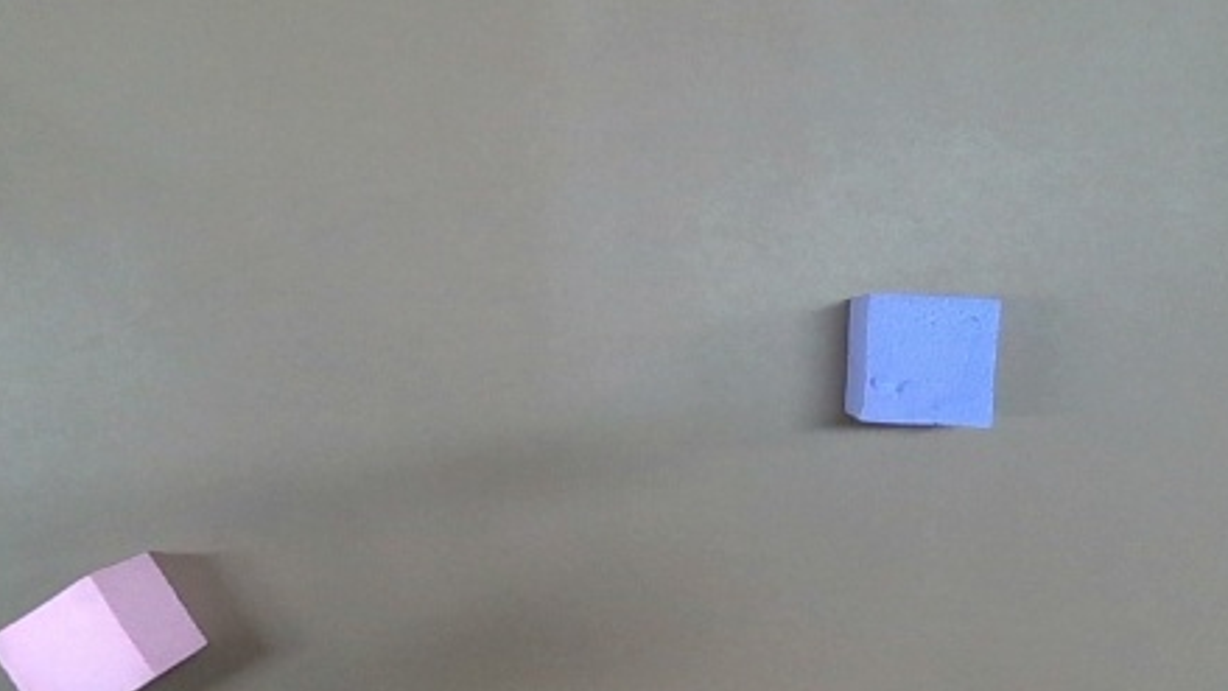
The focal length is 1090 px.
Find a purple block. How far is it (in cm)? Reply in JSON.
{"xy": [921, 348], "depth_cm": 49.2}
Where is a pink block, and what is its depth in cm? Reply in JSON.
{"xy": [118, 628], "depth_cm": 51.8}
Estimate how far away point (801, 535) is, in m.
0.566
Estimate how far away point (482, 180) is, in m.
0.548
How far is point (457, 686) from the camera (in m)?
0.581
